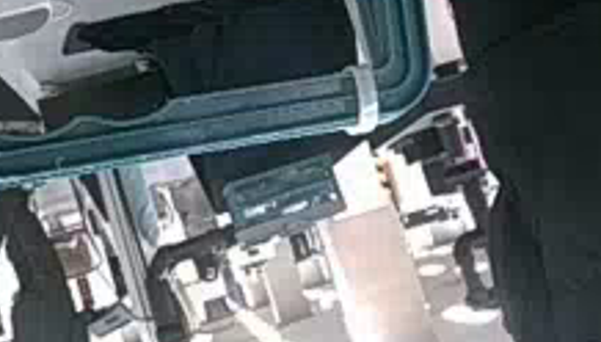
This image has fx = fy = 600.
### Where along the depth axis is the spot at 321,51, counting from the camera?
2.243 m

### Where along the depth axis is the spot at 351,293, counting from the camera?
5.951 m

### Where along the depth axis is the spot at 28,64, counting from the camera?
2.471 m

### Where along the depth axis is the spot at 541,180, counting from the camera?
0.942 m

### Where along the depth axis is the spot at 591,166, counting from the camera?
0.887 m

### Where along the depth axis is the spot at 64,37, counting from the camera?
2.315 m

